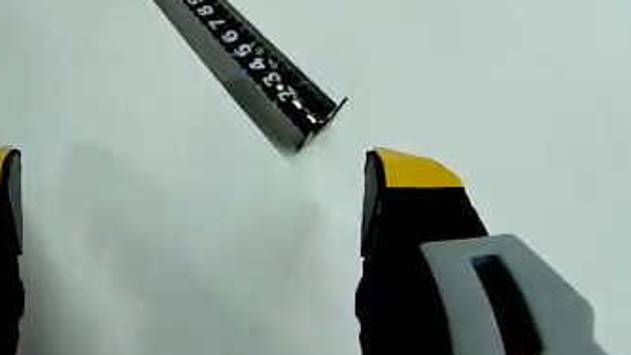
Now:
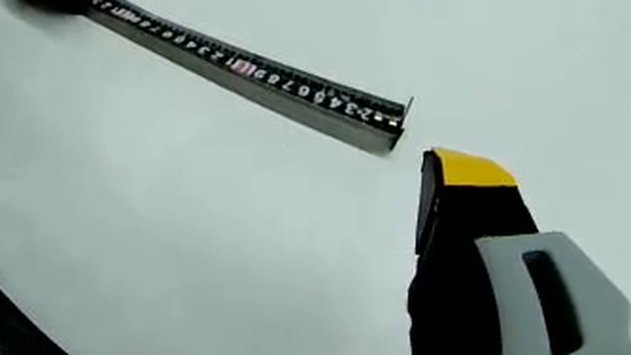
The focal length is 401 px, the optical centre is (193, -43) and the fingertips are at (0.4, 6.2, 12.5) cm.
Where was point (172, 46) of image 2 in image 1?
out of view
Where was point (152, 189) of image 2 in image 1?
[37, 74]
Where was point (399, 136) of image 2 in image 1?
[310, 138]
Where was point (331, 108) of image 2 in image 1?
[248, 68]
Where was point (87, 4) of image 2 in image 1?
out of view
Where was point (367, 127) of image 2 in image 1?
[278, 110]
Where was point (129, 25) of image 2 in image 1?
out of view
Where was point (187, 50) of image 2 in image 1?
out of view
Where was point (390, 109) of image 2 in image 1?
[316, 100]
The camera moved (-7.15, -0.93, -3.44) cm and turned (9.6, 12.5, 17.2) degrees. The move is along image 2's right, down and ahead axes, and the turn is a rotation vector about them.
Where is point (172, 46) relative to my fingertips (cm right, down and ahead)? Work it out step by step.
In image 1: out of view, so can't triangulate
Depth ≈ 25.9 cm
Right of the camera ≈ -1.4 cm
Down from the camera ≈ 5.9 cm
From the fingertips = (right, down, depth) - fingertips = (-1.4, 5.9, 25.9) - (0.4, 6.2, 12.5) = (-1.8, -0.3, 13.4) cm
Between the fingers? no
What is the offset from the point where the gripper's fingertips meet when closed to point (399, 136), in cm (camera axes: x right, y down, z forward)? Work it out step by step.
In image 1: (310, 138)
Lens distortion: too large to triangulate
Depth ≈ 18.1 cm
Right of the camera ≈ 11.2 cm
Down from the camera ≈ 9.8 cm
From the fingertips = (right, down, depth) - fingertips = (11.2, 9.8, 18.1) - (0.4, 6.2, 12.5) = (10.8, 3.6, 5.6) cm
Between the fingers? no
